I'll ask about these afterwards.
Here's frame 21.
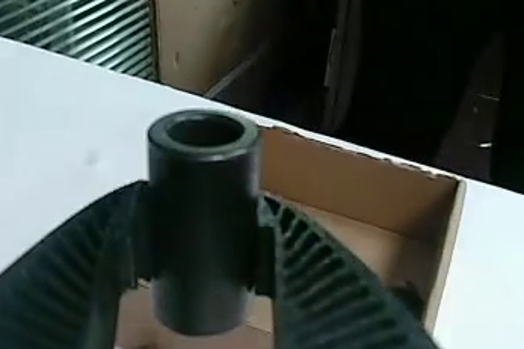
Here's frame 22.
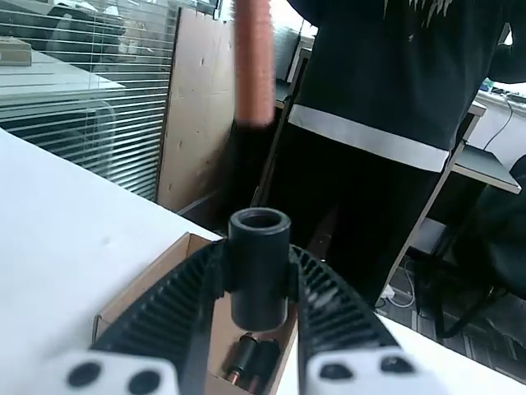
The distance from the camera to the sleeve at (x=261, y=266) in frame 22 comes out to 12.6 cm.
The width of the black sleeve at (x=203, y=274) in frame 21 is 2.2 cm.
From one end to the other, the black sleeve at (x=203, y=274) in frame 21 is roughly 4.6 cm.
